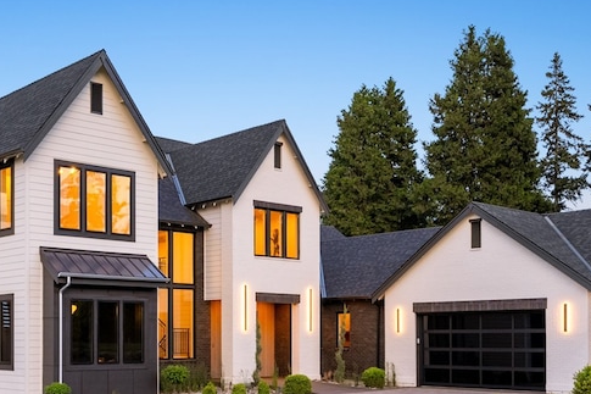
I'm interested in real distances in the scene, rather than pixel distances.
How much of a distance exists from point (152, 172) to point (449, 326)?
36.8ft

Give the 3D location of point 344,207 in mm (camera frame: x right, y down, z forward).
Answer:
(3017, 730, 53480)

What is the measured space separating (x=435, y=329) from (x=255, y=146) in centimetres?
840

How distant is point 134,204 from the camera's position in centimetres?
2168

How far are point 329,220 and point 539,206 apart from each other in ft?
41.4

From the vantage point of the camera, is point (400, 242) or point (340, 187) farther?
point (340, 187)

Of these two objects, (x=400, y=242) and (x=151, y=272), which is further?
(x=400, y=242)

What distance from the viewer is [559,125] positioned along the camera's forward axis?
5594cm

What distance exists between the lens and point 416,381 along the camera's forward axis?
90.5 ft

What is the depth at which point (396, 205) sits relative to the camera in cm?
5266

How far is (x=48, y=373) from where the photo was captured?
61.4 feet

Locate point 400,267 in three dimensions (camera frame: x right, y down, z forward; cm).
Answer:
(342, 236, 2796)

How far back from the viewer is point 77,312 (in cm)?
1948

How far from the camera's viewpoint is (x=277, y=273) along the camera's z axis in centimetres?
2751

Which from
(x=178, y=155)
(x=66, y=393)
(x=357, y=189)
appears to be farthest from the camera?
(x=357, y=189)

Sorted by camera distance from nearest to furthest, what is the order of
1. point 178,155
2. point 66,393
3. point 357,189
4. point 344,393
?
point 66,393 < point 344,393 < point 178,155 < point 357,189

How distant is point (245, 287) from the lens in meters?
26.3

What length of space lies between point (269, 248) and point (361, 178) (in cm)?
2625

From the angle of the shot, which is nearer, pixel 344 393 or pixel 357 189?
pixel 344 393

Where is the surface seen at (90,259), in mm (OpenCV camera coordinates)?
(-5053, 1527, 20010)

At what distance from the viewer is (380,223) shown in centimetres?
5273

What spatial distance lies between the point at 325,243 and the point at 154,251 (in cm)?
1441

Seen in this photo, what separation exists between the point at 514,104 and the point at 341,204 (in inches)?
469
